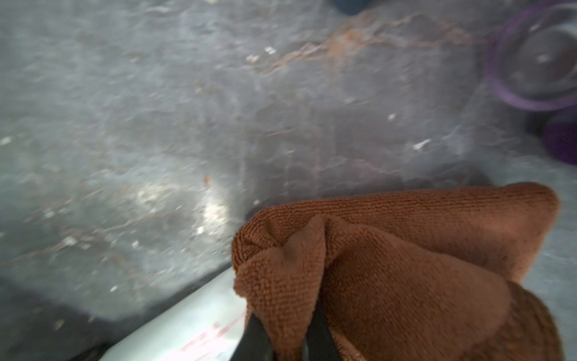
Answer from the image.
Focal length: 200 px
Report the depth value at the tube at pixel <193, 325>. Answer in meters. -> The depth of the tube at pixel <193, 325> is 0.100 meters.
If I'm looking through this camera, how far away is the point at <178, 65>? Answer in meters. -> From the viewpoint of this photo, the point at <178, 65> is 0.081 meters away.
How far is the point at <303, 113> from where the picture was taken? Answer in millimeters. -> In camera coordinates, the point at <303, 113> has a depth of 88 millimeters.
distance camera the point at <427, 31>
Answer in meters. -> Along the camera's viewing axis, the point at <427, 31> is 0.082 meters out.
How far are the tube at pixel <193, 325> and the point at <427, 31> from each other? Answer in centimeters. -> The direct distance between the tube at pixel <193, 325> and the point at <427, 31> works out to 16.2 centimeters.
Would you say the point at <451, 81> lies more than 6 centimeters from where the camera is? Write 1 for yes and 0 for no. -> 1
